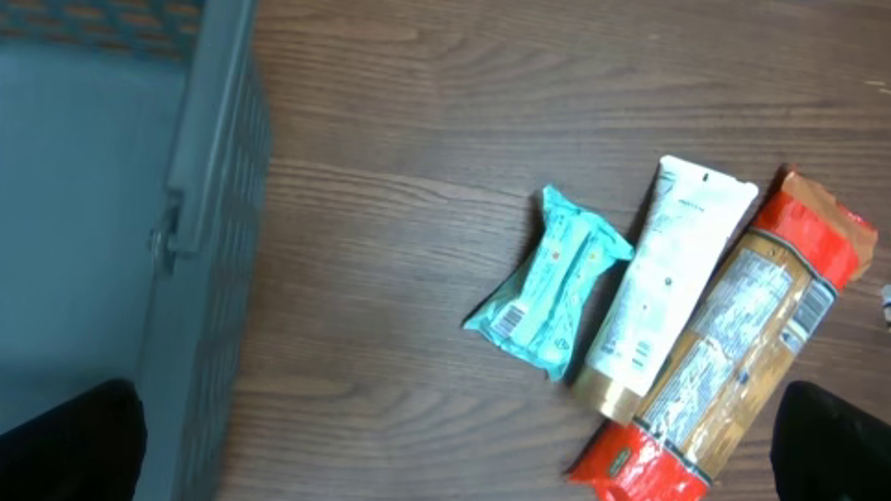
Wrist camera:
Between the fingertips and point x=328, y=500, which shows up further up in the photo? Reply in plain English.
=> The fingertips are further up in the photo.
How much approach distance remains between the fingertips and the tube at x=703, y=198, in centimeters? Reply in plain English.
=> I'd say 34.9 cm.
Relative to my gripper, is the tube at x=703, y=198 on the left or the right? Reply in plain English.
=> For the tube at x=703, y=198, it's right.
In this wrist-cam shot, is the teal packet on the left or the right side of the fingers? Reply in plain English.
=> The teal packet? right.
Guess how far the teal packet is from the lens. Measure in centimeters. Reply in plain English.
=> The teal packet sits about 43.8 cm away.
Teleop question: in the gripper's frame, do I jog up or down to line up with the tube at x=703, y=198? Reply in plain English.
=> Move down.
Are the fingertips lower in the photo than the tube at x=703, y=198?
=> Yes.
